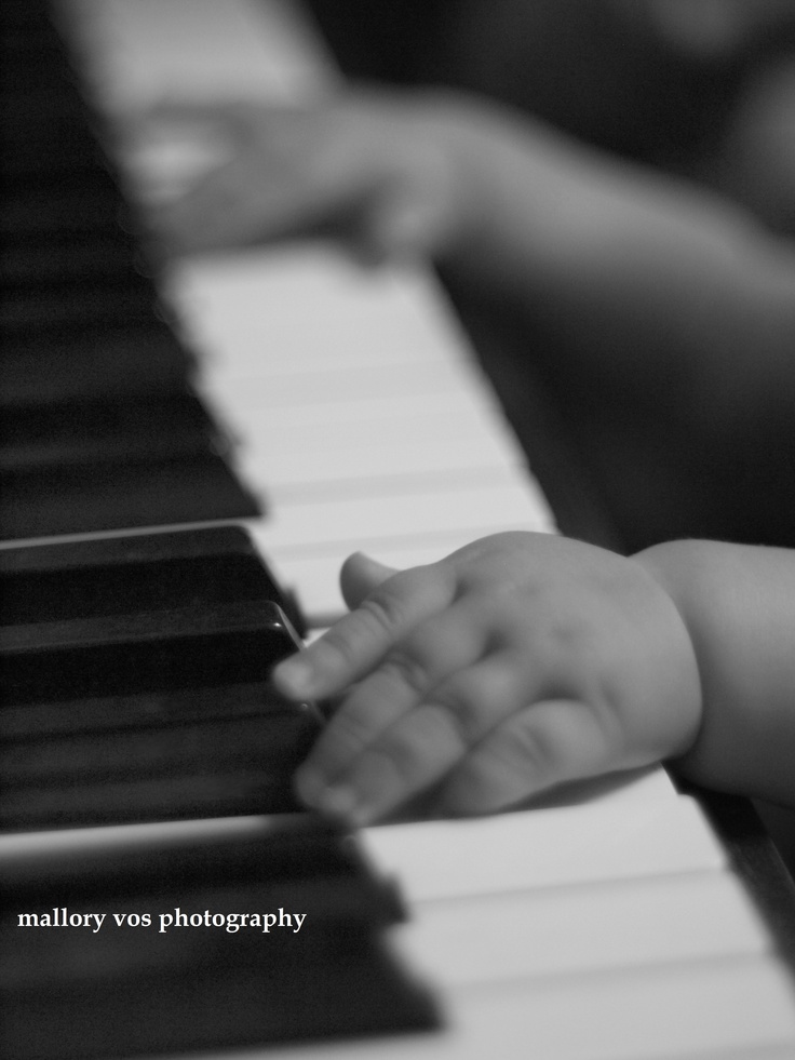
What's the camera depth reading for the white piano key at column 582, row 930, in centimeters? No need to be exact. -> 26
